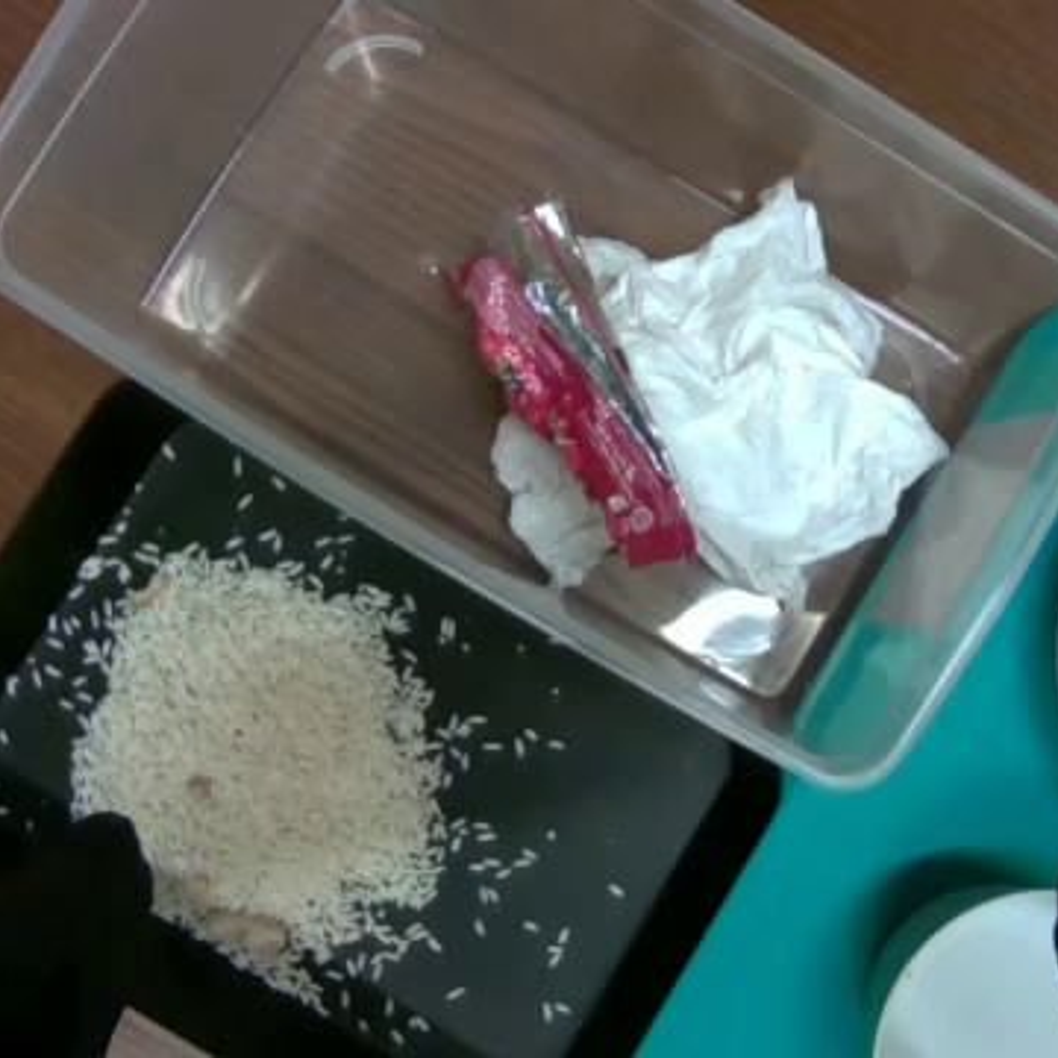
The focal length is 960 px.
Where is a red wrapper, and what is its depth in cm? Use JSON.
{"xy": [562, 407], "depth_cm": 32.3}
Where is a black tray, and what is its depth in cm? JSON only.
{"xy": [648, 774], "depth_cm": 36.4}
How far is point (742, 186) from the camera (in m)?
0.369
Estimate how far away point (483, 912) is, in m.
0.356
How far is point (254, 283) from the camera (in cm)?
36.8
